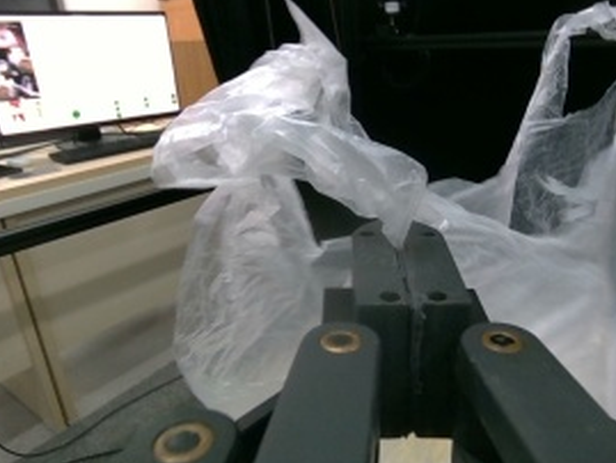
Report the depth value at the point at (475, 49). Roughly 1418 mm.
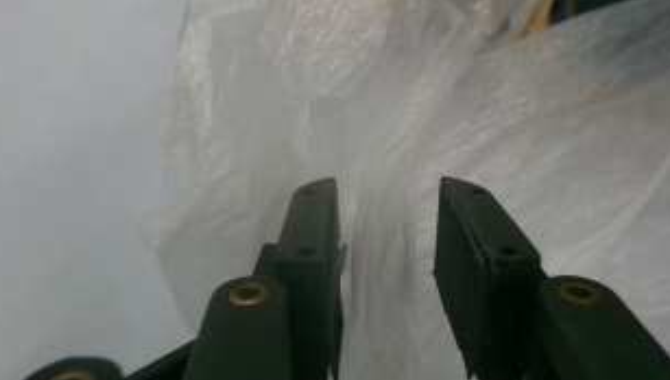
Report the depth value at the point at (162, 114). Roughly 169 mm.
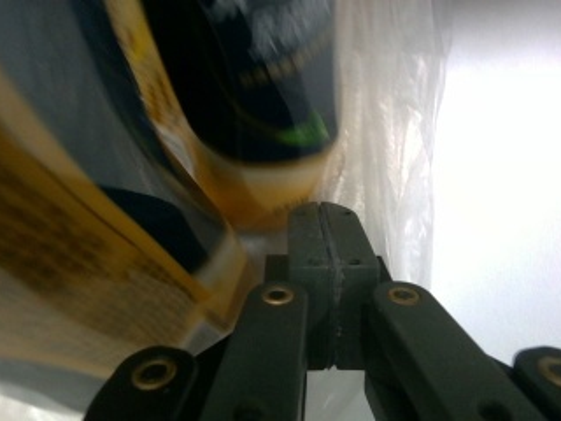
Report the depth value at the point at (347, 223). Roughly 101 mm.
